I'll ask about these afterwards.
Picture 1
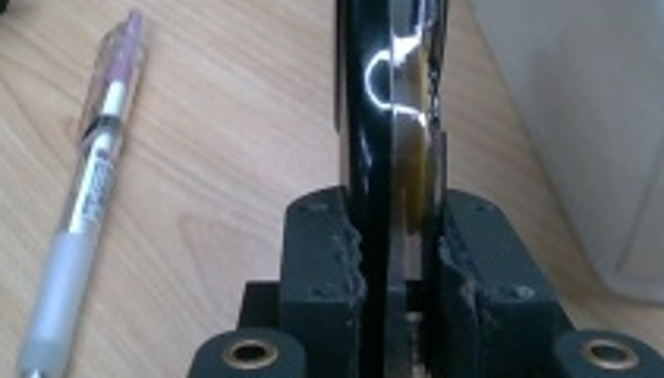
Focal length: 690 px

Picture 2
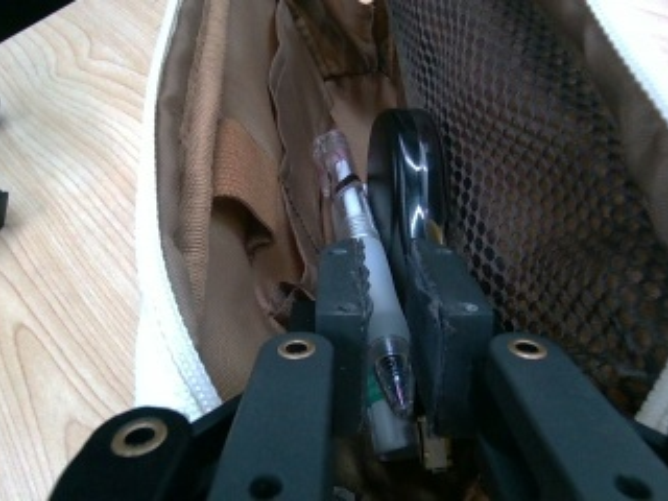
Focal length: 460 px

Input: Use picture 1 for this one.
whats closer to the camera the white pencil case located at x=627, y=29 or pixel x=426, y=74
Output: pixel x=426, y=74
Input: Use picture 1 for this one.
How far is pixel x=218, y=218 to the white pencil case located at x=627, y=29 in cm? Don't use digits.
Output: twelve centimetres
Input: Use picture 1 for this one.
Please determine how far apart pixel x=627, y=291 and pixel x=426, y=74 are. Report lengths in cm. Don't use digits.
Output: ten centimetres
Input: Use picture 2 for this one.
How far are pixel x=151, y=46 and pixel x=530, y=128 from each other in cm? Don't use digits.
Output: twenty-nine centimetres
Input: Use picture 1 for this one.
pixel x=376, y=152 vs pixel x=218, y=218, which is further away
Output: pixel x=218, y=218
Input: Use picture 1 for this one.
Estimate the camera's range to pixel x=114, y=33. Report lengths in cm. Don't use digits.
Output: twenty-three centimetres
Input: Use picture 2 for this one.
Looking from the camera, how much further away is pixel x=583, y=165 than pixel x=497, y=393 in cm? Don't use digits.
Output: three centimetres
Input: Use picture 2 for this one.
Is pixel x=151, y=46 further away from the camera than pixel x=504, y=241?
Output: yes
